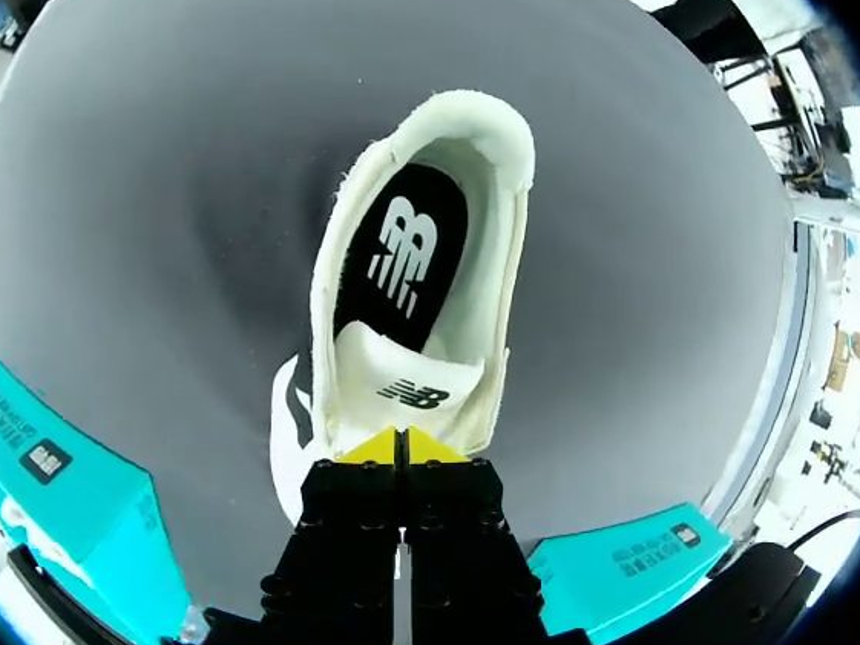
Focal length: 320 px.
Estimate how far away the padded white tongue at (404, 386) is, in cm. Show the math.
Physical size: about 5.2 cm
Edge pixels: (339, 386), (474, 386)
Apparent size = 474 - 339 = 135 px
Depth = focal length * physical size / apparent size = 320 * 5.2 / 135 = 12.3 cm
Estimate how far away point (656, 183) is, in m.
0.218
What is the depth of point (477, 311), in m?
0.139
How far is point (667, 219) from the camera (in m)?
0.224
